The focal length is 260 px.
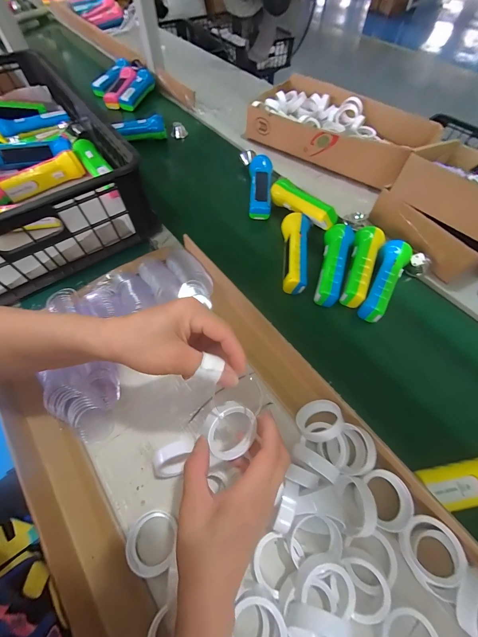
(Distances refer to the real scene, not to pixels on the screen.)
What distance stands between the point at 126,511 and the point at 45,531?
7.6 cm

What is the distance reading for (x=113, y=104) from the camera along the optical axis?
749mm

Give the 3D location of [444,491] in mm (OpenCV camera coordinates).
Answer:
(228, 192, 287)

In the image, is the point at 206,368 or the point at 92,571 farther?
the point at 92,571

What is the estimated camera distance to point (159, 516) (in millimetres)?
295

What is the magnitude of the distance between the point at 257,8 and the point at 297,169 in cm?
68.2

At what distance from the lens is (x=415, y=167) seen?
434 millimetres

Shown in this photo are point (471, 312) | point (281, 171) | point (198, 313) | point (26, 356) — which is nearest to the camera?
point (198, 313)

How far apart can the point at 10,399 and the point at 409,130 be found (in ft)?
3.19

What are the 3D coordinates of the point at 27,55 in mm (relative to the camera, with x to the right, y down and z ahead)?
(-469, -585, 575)

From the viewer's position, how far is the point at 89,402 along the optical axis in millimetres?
340

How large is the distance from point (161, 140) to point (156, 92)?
0.27 m

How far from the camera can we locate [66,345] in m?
0.21

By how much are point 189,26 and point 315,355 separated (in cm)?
209.2

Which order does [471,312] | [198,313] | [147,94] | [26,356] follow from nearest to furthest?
[198,313] < [26,356] < [471,312] < [147,94]

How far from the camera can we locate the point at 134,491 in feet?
1.01

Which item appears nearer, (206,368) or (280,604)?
(206,368)

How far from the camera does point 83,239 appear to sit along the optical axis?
1.429 feet

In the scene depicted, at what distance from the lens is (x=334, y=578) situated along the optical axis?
0.26 m

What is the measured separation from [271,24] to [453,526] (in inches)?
54.14

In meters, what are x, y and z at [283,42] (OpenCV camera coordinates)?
(0.226, -1.409, 1.320)

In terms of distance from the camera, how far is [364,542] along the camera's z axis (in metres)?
0.28

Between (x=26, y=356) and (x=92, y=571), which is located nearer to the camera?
(x=26, y=356)
